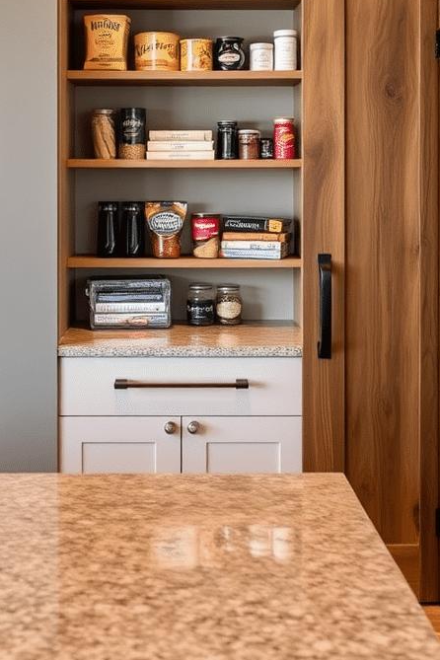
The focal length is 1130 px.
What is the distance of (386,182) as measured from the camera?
332cm

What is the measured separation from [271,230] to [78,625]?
2473 mm

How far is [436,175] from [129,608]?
2417 millimetres

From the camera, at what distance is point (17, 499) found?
61.1 inches

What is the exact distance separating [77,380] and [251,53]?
3.70 ft

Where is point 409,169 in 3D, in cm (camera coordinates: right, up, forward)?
(56, 47, 331)

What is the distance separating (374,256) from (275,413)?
549 millimetres

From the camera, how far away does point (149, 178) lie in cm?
361

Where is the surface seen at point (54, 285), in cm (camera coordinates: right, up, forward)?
(-47, 13, 319)

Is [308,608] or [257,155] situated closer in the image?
[308,608]

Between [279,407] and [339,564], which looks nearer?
[339,564]

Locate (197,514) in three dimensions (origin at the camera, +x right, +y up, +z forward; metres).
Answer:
(-0.03, -0.24, 1.49)

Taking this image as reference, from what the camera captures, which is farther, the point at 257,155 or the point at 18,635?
the point at 257,155

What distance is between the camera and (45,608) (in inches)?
44.6

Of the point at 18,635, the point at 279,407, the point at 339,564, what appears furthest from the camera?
the point at 279,407

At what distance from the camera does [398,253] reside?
334 cm

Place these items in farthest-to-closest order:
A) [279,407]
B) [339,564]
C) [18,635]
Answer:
[279,407] → [339,564] → [18,635]

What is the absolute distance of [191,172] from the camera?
11.8ft

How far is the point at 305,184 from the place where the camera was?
10.7 ft

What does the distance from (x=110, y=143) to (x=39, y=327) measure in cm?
63

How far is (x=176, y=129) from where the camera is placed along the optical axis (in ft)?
11.8

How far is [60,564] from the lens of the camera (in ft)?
4.18

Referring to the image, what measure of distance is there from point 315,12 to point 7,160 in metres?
0.99
